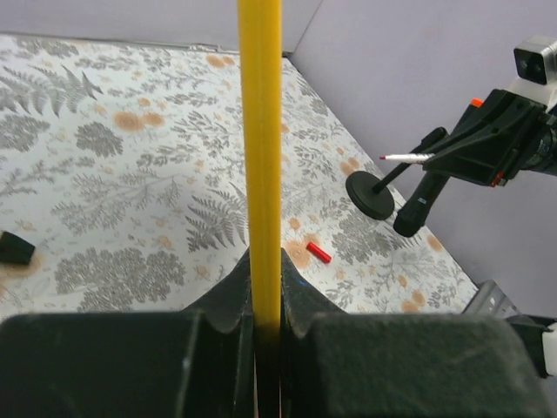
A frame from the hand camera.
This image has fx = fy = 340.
Looking through the camera, the point at (54, 173) is about 39.5 cm away.
The Euclidean distance from the point at (225, 70) to the point at (30, 70) measures 35.4 cm.
In camera coordinates, the point at (105, 98) has a depth of 50.0 cm.
Out of the point at (30, 70) and the point at (46, 273), the one further from the camera is the point at (30, 70).
As the crow flies, the point at (54, 173) to the point at (46, 273) is 12.6 cm.
